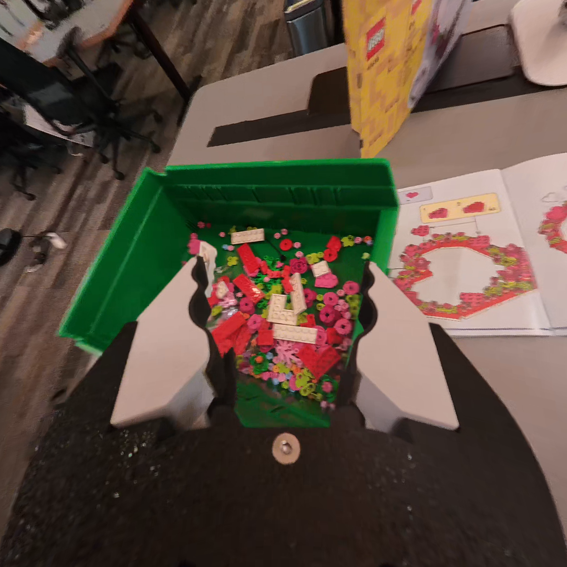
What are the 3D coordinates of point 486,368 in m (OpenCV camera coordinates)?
(0.172, 0.072, 0.202)

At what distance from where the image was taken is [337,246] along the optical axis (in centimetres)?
27.6

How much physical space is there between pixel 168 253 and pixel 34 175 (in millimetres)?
3675

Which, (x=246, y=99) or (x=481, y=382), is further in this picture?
(x=246, y=99)

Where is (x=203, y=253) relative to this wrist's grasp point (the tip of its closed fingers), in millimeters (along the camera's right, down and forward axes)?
(-99, -22, 143)

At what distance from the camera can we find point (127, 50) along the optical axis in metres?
2.920

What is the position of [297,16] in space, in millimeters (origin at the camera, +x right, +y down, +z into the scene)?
(76, -1468, 1308)

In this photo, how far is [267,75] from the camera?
44.4cm

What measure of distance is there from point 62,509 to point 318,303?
9.30 inches

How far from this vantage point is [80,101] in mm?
1526

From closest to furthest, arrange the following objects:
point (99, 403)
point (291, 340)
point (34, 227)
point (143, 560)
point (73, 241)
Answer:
point (143, 560) < point (99, 403) < point (291, 340) < point (73, 241) < point (34, 227)

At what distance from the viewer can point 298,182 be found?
23.0 cm

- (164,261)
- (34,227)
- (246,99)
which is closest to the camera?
(164,261)

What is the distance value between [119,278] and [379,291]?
11.65 inches

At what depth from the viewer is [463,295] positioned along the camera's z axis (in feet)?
0.727

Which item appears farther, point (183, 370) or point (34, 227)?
point (34, 227)

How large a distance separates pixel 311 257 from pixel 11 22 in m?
6.476

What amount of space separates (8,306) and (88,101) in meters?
1.725

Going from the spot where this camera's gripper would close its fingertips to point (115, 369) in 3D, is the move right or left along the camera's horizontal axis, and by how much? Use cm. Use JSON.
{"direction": "left", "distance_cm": 5.0}

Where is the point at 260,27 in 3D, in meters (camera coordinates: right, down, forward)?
(-0.202, -2.228, 2.069)

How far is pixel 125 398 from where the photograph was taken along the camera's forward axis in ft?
0.205

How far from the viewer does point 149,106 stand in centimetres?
227.5

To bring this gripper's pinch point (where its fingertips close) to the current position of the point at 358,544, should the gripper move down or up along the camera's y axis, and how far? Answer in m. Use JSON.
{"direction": "down", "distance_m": 0.057}

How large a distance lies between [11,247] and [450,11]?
3292 mm

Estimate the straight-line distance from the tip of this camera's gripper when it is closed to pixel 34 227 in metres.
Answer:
3.188

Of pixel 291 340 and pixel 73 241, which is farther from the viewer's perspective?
pixel 73 241

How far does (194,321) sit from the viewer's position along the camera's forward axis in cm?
9.2
